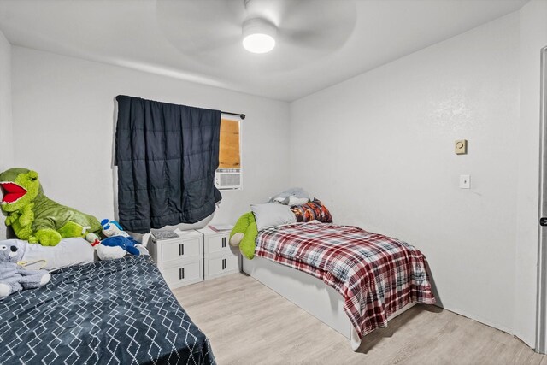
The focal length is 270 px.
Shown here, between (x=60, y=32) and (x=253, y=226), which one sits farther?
(x=253, y=226)

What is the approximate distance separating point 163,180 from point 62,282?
1.53 m

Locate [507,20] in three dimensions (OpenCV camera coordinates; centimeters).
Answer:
(181, -126, 206)

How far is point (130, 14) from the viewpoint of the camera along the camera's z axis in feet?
6.52

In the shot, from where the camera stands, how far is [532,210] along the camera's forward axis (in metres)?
1.92

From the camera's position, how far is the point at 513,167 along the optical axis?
2062mm

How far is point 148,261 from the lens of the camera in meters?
2.27

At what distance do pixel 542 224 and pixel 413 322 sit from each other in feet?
3.94

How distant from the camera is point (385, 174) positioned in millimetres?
2975

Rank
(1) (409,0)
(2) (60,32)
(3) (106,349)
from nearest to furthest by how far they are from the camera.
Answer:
(3) (106,349), (1) (409,0), (2) (60,32)

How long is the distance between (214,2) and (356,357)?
264 centimetres

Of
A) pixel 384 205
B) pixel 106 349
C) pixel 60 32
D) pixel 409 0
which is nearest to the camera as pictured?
pixel 106 349

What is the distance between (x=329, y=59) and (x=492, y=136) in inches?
63.7

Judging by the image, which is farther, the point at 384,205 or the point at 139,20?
the point at 384,205

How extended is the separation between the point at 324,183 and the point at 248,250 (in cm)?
147

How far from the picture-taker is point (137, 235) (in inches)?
123

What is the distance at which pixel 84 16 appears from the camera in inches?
79.4

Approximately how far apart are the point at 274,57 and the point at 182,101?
137 centimetres

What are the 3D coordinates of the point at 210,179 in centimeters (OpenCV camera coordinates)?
(-82, -4, 350)

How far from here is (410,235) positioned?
9.00 feet

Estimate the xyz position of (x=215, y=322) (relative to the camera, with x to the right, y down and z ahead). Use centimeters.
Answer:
(-50, 121, 230)

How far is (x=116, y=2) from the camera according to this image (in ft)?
6.11

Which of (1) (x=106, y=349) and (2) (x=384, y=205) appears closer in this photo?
(1) (x=106, y=349)
